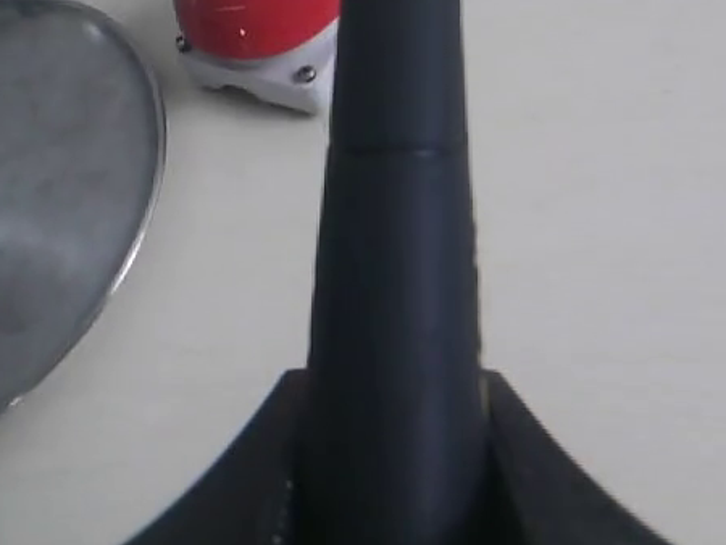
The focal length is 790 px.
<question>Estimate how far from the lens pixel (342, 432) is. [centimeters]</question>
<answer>8.2 centimeters</answer>
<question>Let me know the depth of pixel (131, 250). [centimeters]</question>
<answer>35.2 centimeters</answer>
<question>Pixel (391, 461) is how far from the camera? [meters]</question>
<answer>0.080 meters</answer>
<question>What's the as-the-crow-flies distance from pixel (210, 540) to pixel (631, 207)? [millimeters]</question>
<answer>271 millimeters</answer>
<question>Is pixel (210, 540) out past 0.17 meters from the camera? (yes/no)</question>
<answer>No</answer>
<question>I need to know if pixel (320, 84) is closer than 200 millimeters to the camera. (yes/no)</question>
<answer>No</answer>
